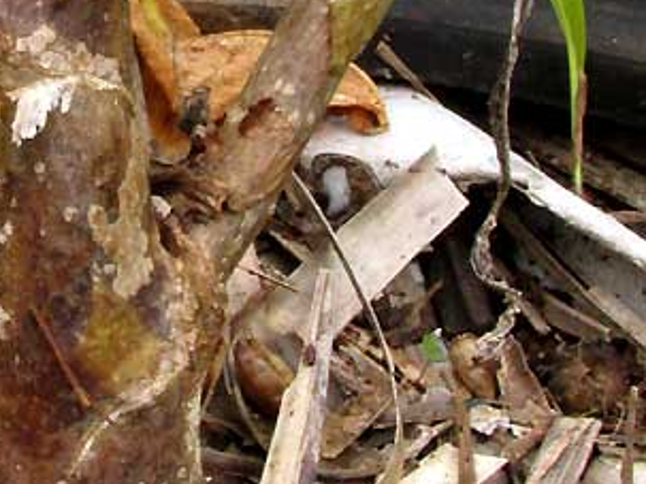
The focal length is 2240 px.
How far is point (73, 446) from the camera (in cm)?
41.4
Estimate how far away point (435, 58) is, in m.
0.556
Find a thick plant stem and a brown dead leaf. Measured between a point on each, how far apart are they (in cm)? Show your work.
Thick plant stem: at (71, 410), depth: about 41.1 cm
Brown dead leaf: at (212, 71), depth: about 51.2 cm
Difference in the image plane: about 8.4 cm
Depth difference = 51.2 - 41.1 = 10.1 cm
Distance = sqrt(difference in the image plane^2 + depth difference^2) = sqrt(8.4^2 + 10.1^2) = 13.1 cm
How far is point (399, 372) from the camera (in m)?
0.521
